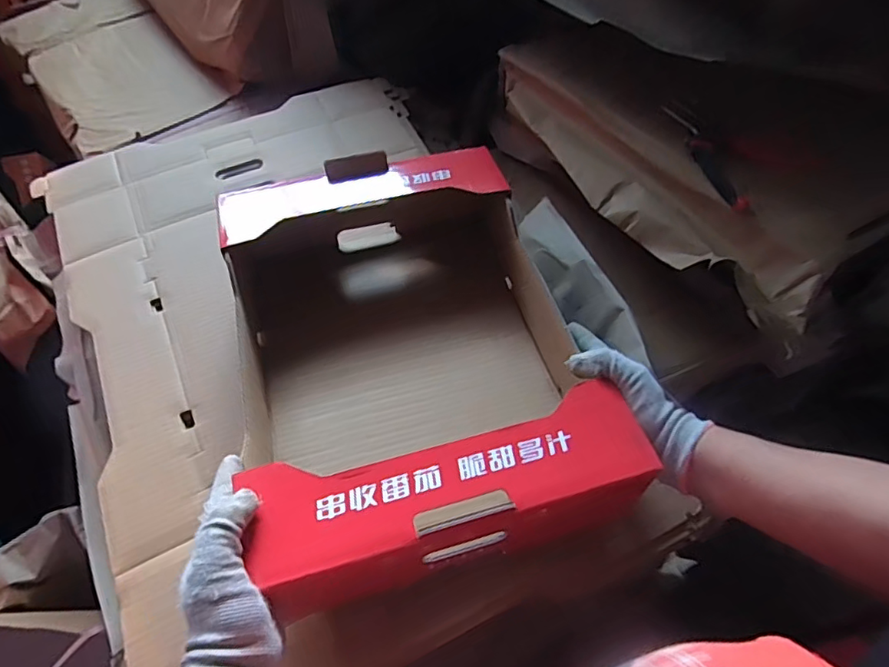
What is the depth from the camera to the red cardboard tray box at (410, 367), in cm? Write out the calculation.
Edges: (285, 182), (408, 585)
True size across the line of sight ≈ 40.2 cm
Apparent size = √((408 - 285)² + (585 - 182)²) = 421 px
Focal length ≈ 540 px
Depth = focal length × true size / apparent size = 540 × 40.2 / 421 = 51.6 cm
